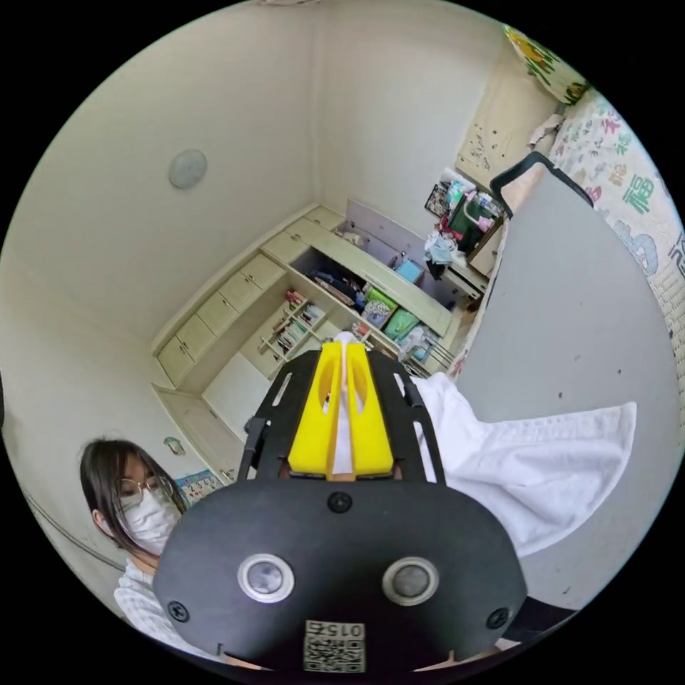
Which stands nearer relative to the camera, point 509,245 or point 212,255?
point 509,245

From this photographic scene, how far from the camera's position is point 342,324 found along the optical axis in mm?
3466

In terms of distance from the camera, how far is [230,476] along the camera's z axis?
1.935 m

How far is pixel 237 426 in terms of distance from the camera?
10.157ft

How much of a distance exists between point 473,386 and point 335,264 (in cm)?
331.3

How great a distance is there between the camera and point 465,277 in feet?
7.339

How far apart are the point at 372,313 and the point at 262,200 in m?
2.629

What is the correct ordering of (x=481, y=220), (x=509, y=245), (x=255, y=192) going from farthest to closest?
1. (x=255, y=192)
2. (x=481, y=220)
3. (x=509, y=245)

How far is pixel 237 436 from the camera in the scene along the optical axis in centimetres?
305.0

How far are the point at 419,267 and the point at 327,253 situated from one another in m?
1.663

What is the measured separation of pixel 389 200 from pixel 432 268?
141.9 cm

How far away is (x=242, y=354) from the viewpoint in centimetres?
345.6

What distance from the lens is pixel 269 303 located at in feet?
11.183

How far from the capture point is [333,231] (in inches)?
137.87

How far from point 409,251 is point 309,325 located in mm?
2252

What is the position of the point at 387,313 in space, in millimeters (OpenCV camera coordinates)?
(704, -526, 3092)

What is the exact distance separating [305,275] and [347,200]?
1670mm

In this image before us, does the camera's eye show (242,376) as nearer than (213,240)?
No

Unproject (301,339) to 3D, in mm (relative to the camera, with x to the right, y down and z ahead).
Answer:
(-713, -133, 3427)

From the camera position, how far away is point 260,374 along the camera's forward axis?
3383 mm

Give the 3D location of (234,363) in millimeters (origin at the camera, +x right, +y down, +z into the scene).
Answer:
(-2011, 308, 3406)

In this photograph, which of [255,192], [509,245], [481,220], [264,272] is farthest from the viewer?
[264,272]

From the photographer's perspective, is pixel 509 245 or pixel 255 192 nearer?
pixel 509 245
